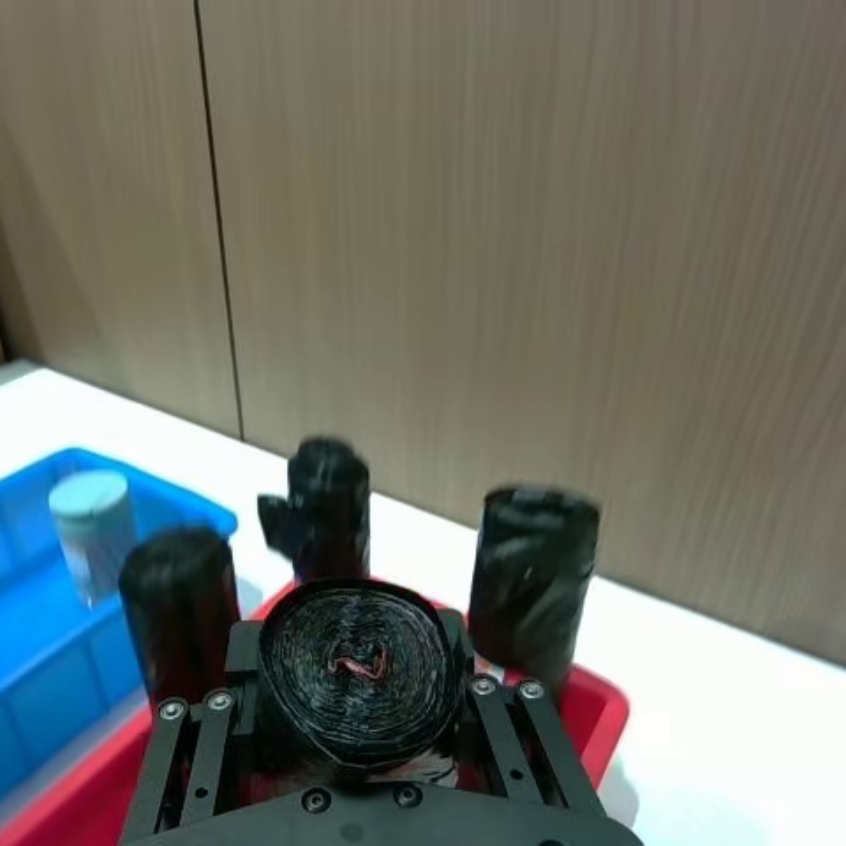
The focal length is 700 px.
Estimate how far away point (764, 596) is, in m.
0.42
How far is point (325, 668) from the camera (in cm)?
13.7
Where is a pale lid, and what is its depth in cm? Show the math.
Position in the image: (90, 490)
Edges: (50, 505), (128, 489)
Size in pixels = sqrt((128 - 50)^2 + (505 - 489)^2) = 80 px
Real size ≈ 4.7 cm
Depth = focal length * real size / size in pixels = 700 * 4.7 / 80 = 41.1 cm
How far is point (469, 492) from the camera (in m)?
0.52
